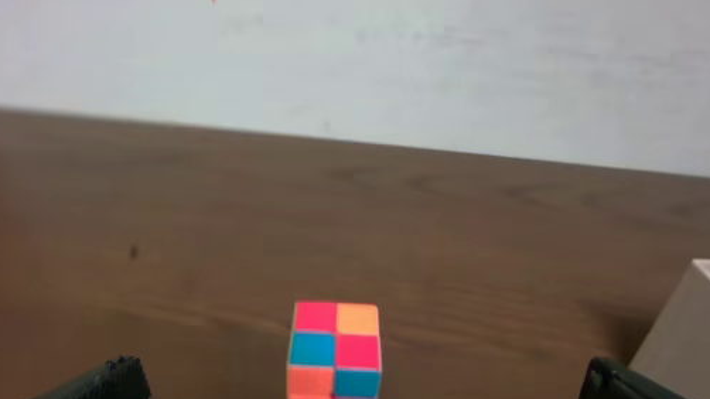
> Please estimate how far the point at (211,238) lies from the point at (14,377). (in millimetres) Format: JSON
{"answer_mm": 174}
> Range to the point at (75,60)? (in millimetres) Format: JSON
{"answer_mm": 588}
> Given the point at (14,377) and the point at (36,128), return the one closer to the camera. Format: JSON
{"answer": "point at (14,377)"}
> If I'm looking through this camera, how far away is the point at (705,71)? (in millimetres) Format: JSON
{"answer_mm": 547}
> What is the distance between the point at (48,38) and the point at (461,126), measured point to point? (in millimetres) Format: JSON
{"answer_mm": 530}
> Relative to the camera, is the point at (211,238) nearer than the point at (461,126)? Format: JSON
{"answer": true}
